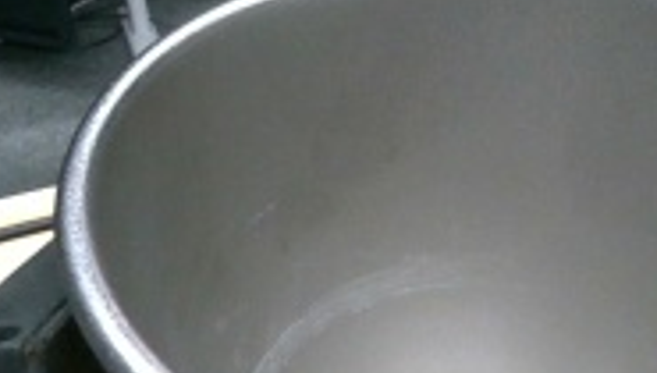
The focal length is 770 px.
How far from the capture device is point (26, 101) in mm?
1568

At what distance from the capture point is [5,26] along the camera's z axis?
1.526 metres

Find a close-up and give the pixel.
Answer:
(538, 293)

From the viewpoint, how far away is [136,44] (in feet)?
5.563

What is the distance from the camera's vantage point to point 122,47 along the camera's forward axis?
1.724m
